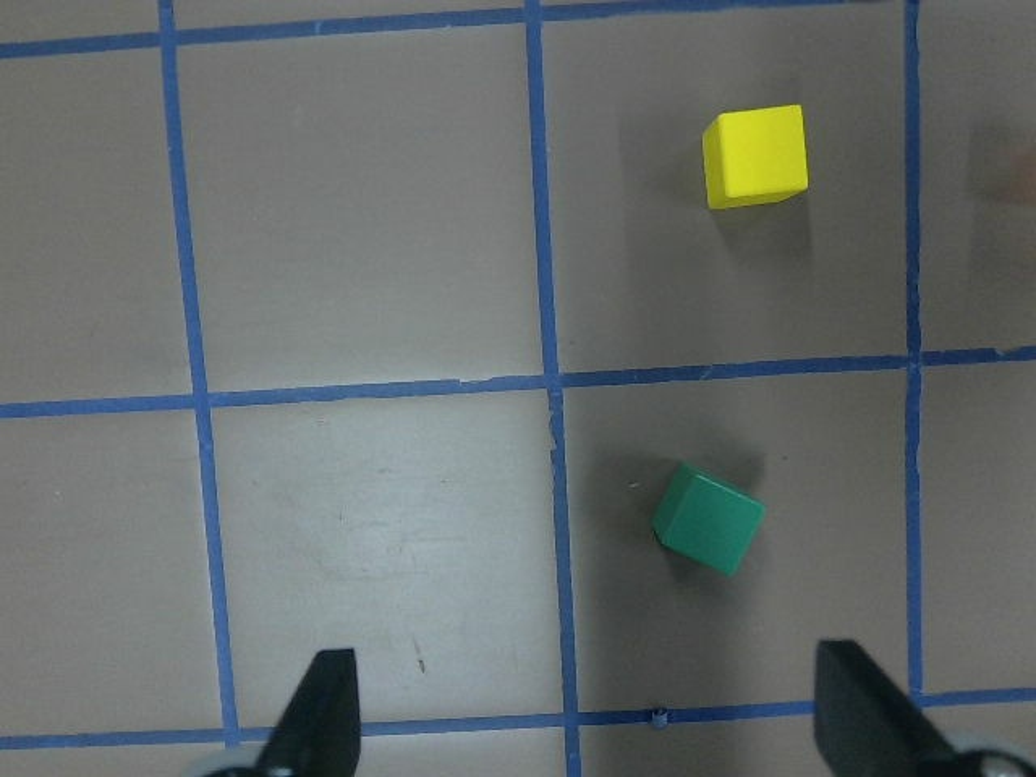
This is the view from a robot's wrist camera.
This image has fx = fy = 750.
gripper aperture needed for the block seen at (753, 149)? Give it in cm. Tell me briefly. Edge to edge, the block seen at (753, 149) spans 5.9 cm.
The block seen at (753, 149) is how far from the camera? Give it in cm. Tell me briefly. The depth at the block seen at (753, 149) is 44.1 cm.
